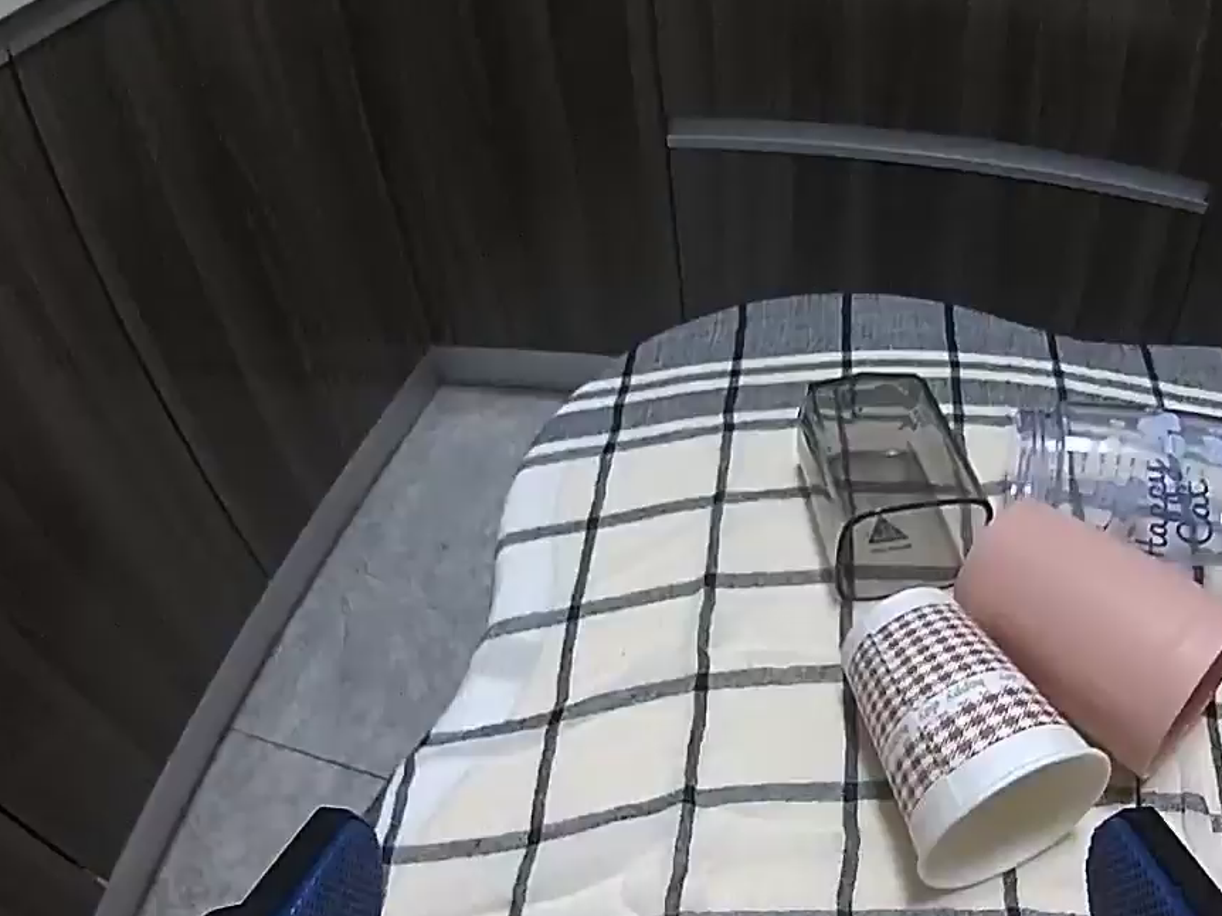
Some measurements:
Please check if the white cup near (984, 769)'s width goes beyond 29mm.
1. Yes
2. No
1. Yes
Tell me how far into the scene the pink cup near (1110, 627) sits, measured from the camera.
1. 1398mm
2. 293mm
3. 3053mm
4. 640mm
2. 293mm
